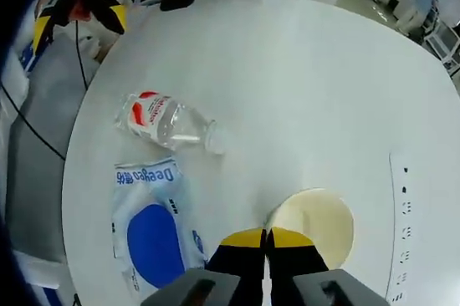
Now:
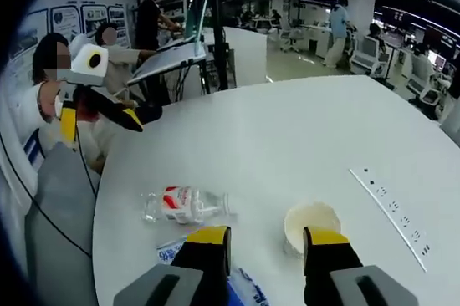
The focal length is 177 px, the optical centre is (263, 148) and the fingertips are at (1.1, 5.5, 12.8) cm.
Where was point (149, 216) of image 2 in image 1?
[120, 122]
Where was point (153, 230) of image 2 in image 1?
[122, 141]
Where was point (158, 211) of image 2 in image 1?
[124, 122]
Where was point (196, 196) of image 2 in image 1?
[171, 114]
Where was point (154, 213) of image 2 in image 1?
[121, 122]
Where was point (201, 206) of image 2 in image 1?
[181, 131]
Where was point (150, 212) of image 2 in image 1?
[120, 119]
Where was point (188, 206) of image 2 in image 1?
[156, 126]
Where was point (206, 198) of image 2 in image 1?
[191, 122]
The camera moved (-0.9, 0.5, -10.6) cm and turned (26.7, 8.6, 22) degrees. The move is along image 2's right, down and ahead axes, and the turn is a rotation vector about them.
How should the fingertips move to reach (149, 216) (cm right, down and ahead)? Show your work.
Match in image 1: (120, 122)
Lens distortion: too large to triangulate
Depth: about 23.5 cm
Right of the camera: about -19.1 cm
Down from the camera: about 11.4 cm
From the fingertips = (right, down, depth) - fingertips = (-19.1, 11.4, 23.5) - (1.1, 5.5, 12.8) = (-20.2, 5.9, 10.7) cm
Between the fingers? no
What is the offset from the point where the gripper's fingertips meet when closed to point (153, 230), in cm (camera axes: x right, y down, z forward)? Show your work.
Match in image 1: (122, 141)
Lens distortion: too large to triangulate
Depth: about 23.6 cm
Right of the camera: about -18.8 cm
Down from the camera: about 14.1 cm
From the fingertips = (right, down, depth) - fingertips = (-18.8, 14.1, 23.6) - (1.1, 5.5, 12.8) = (-19.9, 8.6, 10.8) cm
Between the fingers? no
